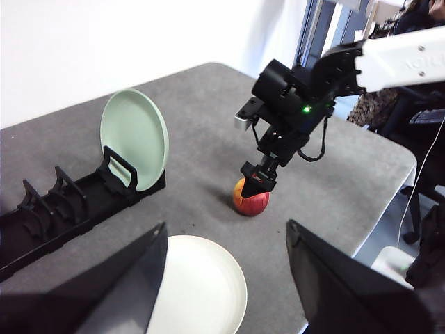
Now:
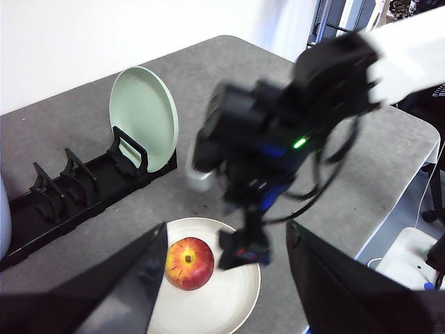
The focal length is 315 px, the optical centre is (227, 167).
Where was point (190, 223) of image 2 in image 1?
[178, 241]
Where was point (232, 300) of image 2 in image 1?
[219, 318]
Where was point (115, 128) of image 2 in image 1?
[105, 147]
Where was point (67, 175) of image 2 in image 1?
[55, 192]
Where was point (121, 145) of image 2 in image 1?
[110, 164]
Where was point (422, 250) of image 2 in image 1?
[401, 268]
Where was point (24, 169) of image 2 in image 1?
[12, 186]
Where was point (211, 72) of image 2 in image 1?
[199, 96]
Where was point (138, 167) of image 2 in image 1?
[127, 185]
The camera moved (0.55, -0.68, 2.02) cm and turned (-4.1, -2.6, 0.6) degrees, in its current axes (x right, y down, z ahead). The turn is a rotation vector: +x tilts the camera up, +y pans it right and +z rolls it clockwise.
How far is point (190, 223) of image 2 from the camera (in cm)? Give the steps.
In image 1: (178, 241)
Lens distortion: small
Corrected for the turn = (178, 241) rotated by (4.1, 2.6, -0.6) degrees = (194, 218)
Shift in y = 218 - 223 = -5 px, too small to triangulate
Depth ≈ 55.5 cm
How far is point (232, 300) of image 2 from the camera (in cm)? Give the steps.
In image 1: (219, 318)
Lens distortion: small
Corrected for the turn = (219, 318) rotated by (4.1, 2.6, -0.6) degrees = (235, 291)
Shift in y = 291 - 300 = -9 px, too small to triangulate
Depth ≈ 47.4 cm
